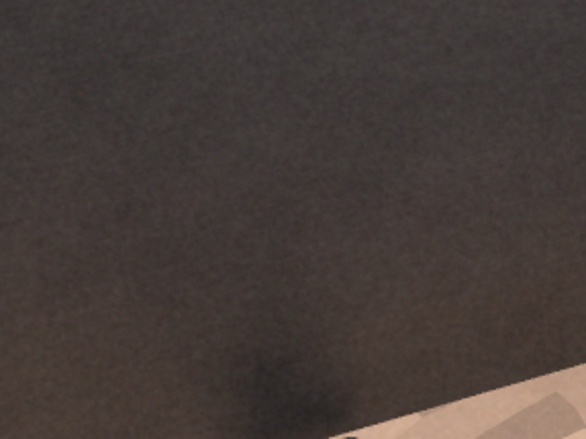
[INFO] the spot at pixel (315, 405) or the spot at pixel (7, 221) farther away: the spot at pixel (315, 405)
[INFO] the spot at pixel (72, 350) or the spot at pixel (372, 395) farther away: the spot at pixel (372, 395)
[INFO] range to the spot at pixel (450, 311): 0.843 m
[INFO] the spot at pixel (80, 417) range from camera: 0.791 m
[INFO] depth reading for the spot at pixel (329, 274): 0.783 m
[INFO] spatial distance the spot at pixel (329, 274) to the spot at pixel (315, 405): 0.113 m
